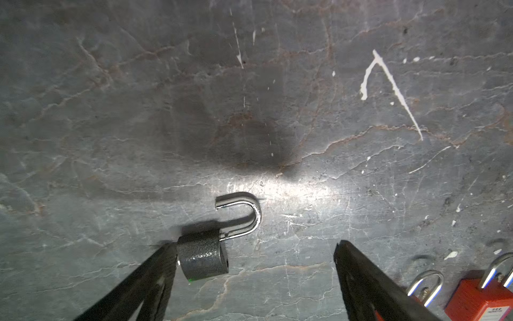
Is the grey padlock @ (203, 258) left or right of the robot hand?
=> Left, as far as I can tell.
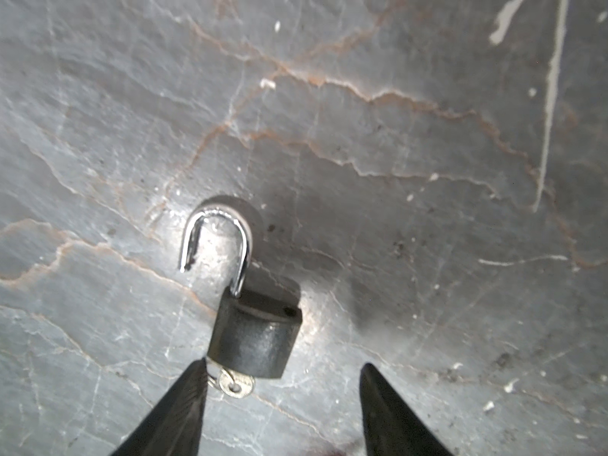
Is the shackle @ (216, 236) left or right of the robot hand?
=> Left, as far as I can tell.
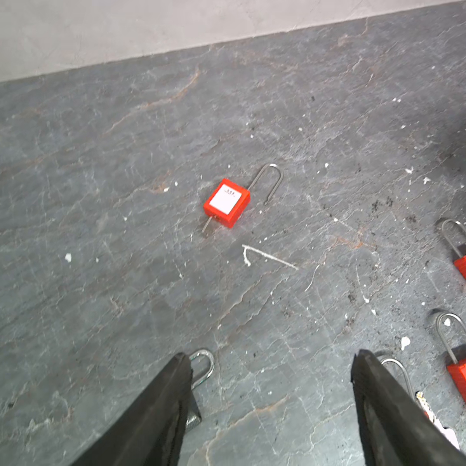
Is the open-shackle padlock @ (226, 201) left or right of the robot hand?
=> Left, as far as I can tell.
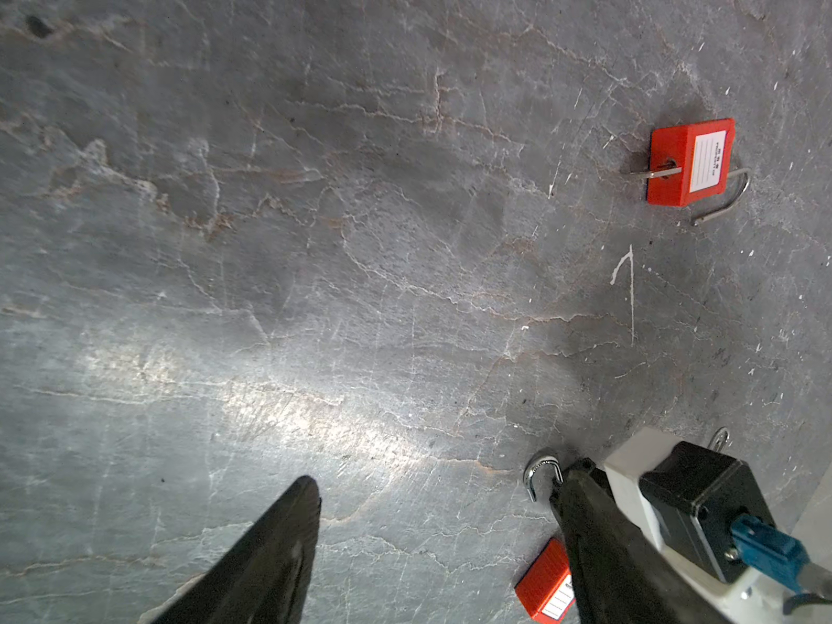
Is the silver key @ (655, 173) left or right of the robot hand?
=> Right, as far as I can tell.
